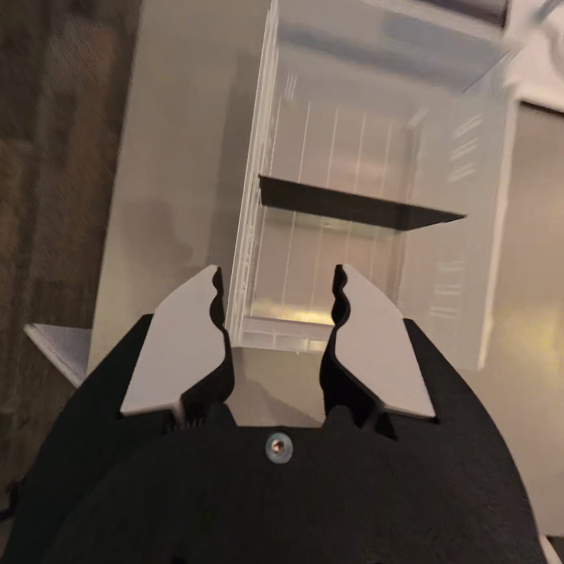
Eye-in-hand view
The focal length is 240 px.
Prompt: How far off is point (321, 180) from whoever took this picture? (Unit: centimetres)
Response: about 28.1 cm

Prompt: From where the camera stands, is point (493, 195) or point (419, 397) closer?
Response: point (419, 397)

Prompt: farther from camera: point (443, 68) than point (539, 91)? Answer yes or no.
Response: no

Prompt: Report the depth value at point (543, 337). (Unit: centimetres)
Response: about 32.6 cm

